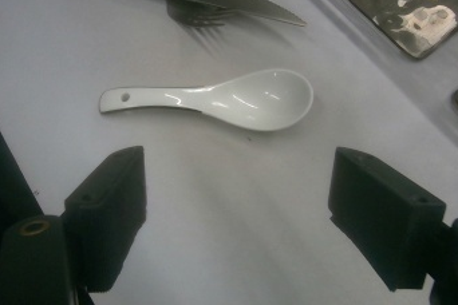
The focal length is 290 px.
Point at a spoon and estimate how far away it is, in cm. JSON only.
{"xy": [261, 100], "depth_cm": 19.5}
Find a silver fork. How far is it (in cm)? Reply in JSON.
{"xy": [194, 14], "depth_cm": 21.8}
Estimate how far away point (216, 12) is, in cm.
21.7
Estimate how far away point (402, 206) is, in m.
0.067
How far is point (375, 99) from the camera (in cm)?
20.3
